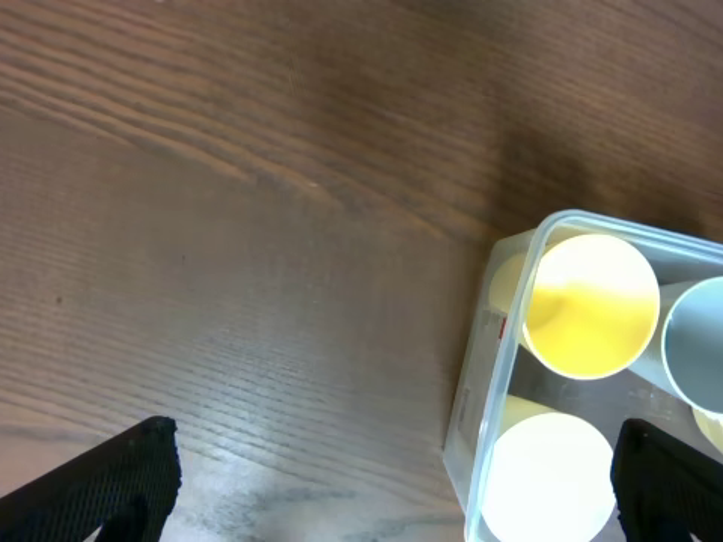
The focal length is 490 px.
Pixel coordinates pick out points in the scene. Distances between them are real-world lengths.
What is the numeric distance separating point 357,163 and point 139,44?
0.507 feet

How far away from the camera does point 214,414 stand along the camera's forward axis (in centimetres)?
32.2

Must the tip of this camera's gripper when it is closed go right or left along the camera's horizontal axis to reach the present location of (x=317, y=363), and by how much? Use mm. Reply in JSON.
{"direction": "left", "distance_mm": 34}

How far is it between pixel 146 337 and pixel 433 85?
25.0 cm

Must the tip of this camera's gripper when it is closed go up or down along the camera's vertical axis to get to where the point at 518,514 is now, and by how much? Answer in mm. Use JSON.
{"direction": "down", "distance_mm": 91}

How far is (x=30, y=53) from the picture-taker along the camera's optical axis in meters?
0.309

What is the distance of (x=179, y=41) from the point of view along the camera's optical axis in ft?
1.034

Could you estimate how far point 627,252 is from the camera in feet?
0.812

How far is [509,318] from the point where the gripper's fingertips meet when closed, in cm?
16.1

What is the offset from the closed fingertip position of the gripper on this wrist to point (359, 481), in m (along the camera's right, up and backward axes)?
(-0.006, -0.108, -0.235)

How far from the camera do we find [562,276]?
1.051ft

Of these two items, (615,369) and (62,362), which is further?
(62,362)

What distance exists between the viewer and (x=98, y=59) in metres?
0.312

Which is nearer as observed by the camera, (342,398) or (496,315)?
(496,315)

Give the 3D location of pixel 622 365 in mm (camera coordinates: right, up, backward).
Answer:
(141, -51, -255)

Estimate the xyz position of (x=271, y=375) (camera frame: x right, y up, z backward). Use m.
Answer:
(-0.058, -0.069, -0.324)

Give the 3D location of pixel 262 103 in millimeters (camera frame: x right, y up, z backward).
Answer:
(-63, 108, -320)

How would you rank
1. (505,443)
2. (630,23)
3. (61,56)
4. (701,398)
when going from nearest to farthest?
(505,443) → (701,398) → (61,56) → (630,23)

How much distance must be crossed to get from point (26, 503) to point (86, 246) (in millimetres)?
281

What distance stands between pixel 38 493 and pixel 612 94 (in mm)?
382

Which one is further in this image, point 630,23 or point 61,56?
point 630,23

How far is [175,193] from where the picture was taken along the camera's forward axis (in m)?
0.317

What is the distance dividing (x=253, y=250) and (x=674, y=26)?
33.9cm

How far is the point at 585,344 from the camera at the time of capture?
287mm

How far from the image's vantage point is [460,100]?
329 mm

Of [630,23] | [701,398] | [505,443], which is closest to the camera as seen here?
[505,443]

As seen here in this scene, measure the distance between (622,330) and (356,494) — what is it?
201mm
